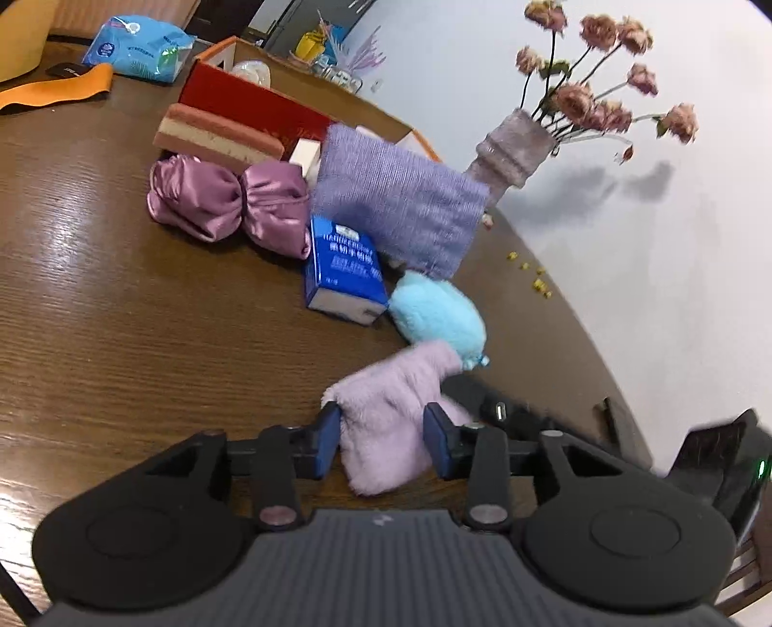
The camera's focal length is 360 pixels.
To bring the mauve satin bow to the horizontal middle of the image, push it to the right.
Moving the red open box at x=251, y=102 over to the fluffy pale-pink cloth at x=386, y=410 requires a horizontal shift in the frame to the right.
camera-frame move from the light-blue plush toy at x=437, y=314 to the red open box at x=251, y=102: 6 inches to the left, 7 inches up and 0 inches back
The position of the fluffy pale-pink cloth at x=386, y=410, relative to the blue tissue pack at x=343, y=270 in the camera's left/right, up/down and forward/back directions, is 1 inch to the right, 3 inches down and 3 inches back.
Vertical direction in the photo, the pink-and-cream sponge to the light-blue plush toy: down.
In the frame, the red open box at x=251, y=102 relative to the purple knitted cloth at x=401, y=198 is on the left.
